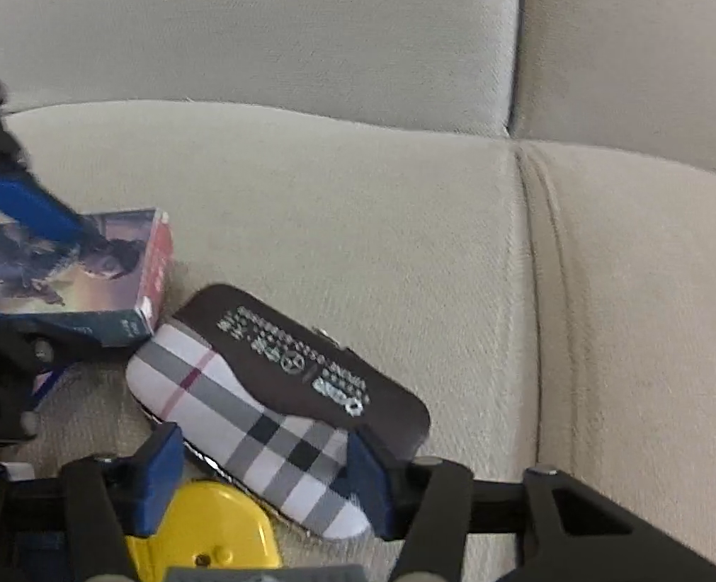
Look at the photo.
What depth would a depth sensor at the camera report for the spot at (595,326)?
0.229 m.
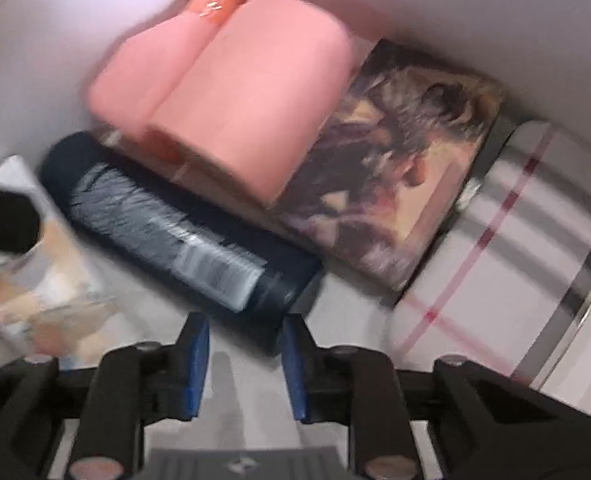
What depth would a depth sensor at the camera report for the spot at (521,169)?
0.176 m.
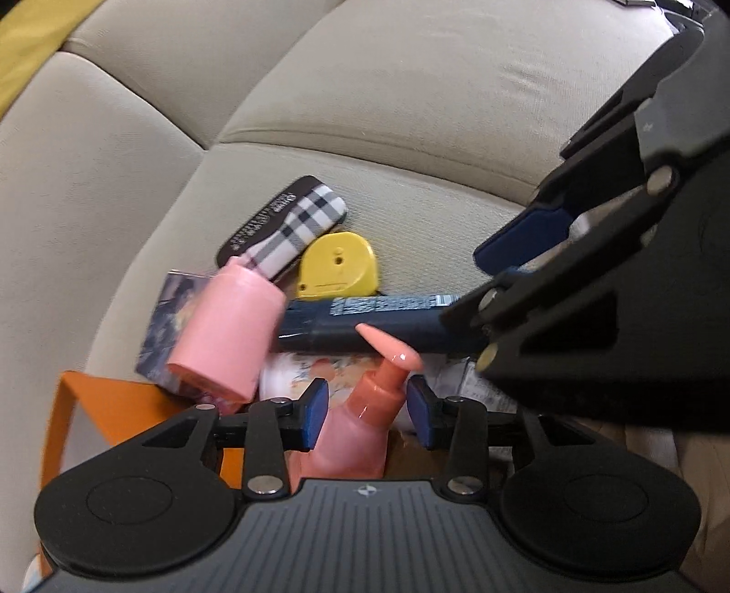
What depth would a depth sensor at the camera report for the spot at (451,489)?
0.057 m.
